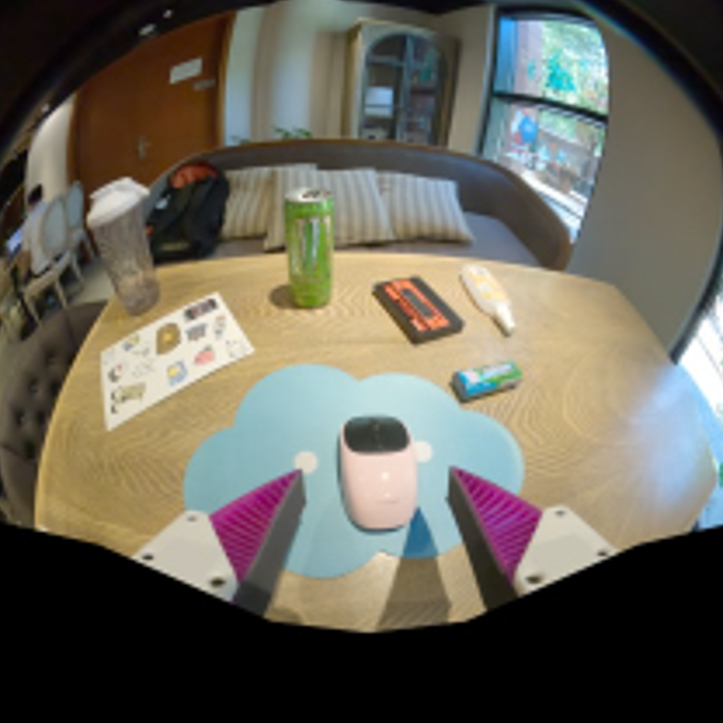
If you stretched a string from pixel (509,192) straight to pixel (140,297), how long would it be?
154.1 cm
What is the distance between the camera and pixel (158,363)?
32.1 cm
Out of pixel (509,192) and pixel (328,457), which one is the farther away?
Pixel (509,192)
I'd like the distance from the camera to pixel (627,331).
45.2 cm
